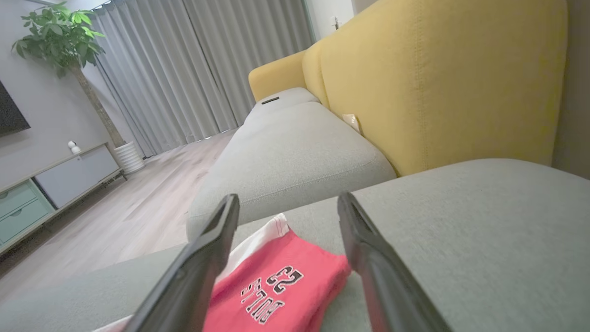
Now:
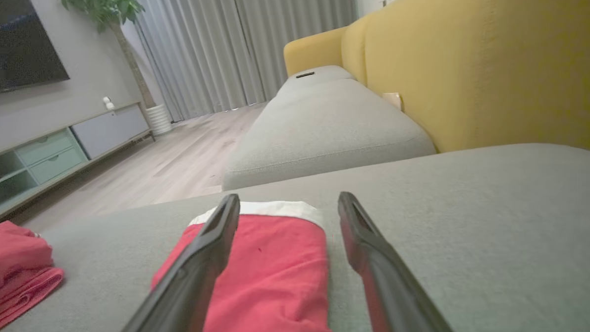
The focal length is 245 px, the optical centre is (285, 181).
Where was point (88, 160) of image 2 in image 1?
[55, 210]
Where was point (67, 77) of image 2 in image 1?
[27, 126]
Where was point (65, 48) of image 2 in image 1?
[24, 96]
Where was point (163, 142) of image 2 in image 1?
[136, 181]
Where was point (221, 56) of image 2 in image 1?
[188, 88]
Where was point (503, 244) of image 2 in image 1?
[446, 294]
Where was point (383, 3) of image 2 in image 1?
[335, 26]
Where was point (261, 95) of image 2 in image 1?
[233, 121]
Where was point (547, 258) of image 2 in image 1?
[490, 308]
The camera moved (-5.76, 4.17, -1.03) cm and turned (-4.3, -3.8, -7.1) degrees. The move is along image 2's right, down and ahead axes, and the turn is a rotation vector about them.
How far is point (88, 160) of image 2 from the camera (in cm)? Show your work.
In image 1: (55, 210)
Lens distortion: too large to triangulate
Depth by eye ≈ 210.0 cm
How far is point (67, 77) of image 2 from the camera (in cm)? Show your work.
In image 1: (27, 126)
Lens distortion: too large to triangulate
Depth by eye ≈ 226.2 cm
